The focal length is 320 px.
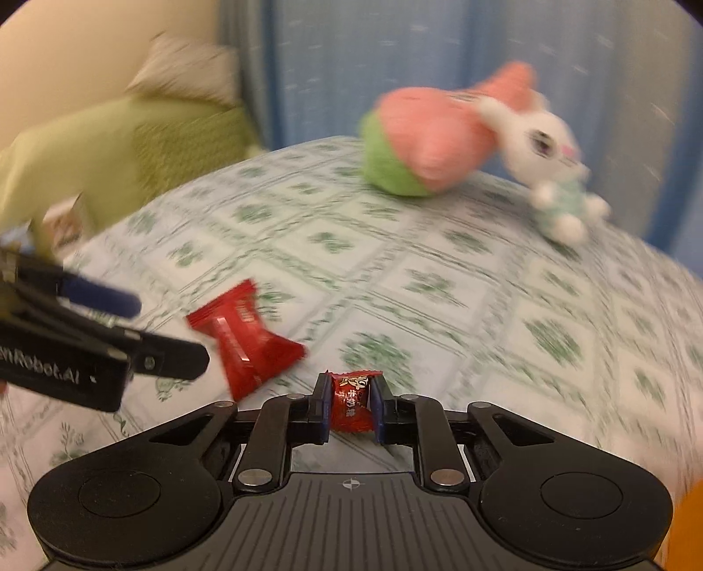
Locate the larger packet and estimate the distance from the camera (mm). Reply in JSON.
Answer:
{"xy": [246, 335], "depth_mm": 175}

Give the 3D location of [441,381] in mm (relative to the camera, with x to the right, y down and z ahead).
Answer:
(54, 45, 186)

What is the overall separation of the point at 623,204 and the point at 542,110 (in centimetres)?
26.1

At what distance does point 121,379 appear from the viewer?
8.3cm

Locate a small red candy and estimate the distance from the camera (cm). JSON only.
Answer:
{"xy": [351, 401], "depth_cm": 12.7}

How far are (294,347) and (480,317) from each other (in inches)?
5.24

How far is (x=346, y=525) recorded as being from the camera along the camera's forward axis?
45 millimetres

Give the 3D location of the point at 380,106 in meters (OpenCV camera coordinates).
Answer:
(0.036, -0.239, 0.345)

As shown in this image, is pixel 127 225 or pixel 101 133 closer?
pixel 127 225

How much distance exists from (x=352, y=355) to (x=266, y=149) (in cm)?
124.4

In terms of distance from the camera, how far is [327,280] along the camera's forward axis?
250 millimetres

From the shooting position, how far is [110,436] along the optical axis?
0.141 meters

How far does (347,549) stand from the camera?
0.130 feet

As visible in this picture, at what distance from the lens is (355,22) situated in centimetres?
65.6

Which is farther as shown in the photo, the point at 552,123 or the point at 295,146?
the point at 295,146

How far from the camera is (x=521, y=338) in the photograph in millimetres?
211

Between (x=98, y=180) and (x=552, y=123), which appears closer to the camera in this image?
(x=552, y=123)

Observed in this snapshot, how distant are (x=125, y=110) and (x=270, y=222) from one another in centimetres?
105.4

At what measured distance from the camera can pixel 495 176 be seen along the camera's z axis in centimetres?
49.1
